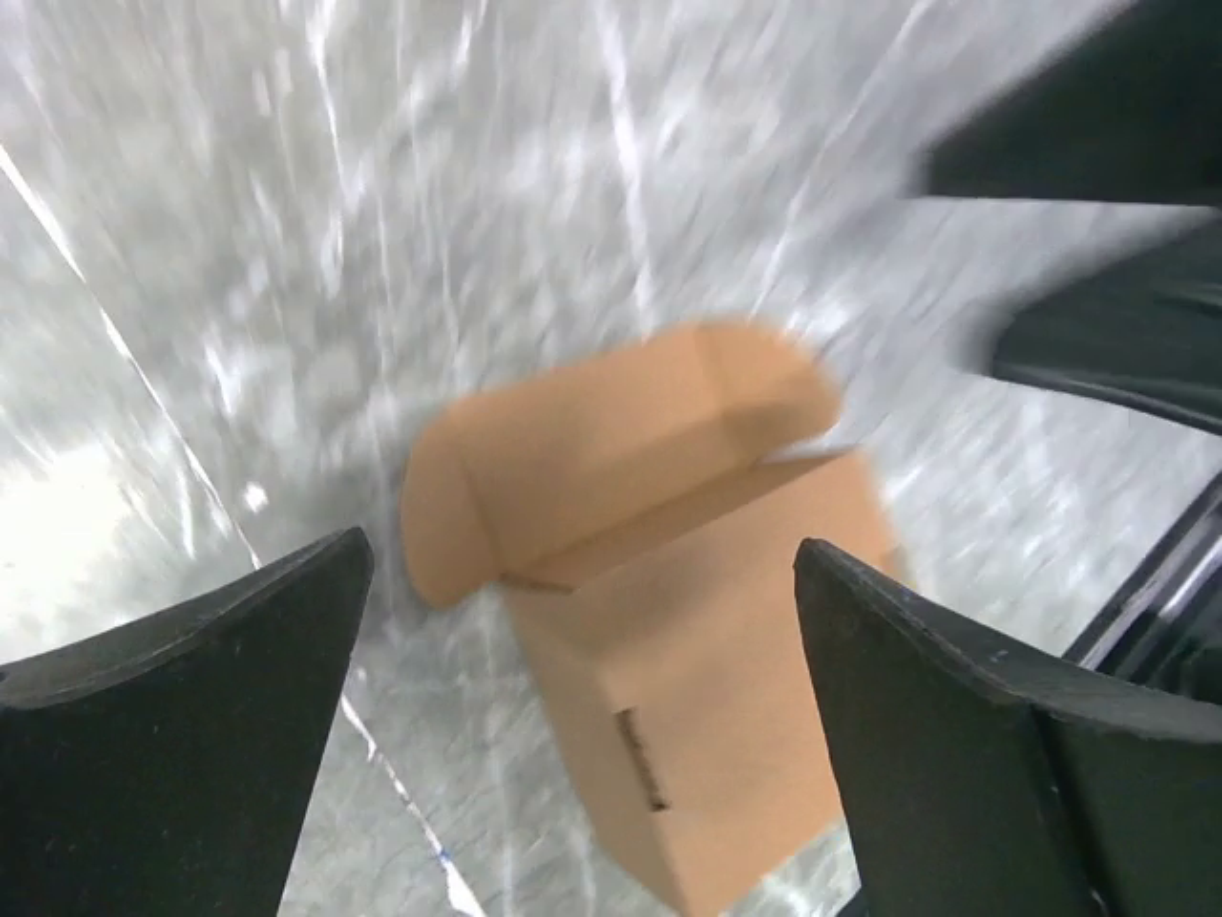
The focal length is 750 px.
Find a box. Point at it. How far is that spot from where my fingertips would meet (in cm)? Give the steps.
Where the fingertips would meet: pixel (578, 552), depth ≈ 14.9 cm
Box: pixel (608, 488), depth ≈ 26.7 cm
Ahead = object depth - fingertip depth = 26.7 - 14.9 = 11.8 cm
Right of the fingertips ≈ 0.6 cm
Down from the fingertips ≈ -0.9 cm
Distance = √(ahead² + right² + down²) = √(11.8² + 0.6² + (-0.9)²) = 11.8 cm
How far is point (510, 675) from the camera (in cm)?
24.6
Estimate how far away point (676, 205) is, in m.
0.289
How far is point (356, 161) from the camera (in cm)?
23.6
